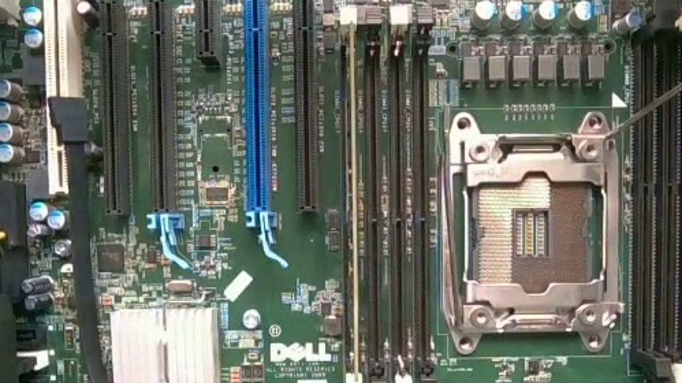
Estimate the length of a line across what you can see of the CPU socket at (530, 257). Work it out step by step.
True span ≈ 8.3 cm
Edges: (527, 134), (532, 331)
Span in pixels = √((532 - 527)² + (331 - 134)²) = 197 px
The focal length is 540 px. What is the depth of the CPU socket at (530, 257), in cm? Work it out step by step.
Distance from the camera = focal length · true span / span in pixels = 540 · 8.3 / 197 = 22.8 cm
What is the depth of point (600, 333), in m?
0.230
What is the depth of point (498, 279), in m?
0.228
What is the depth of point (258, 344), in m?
0.235
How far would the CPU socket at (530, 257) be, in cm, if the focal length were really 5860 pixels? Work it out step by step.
Distance from the camera = focal length · true span / span in pixels = 5860 · 8.3 / 197 = 246.9 cm
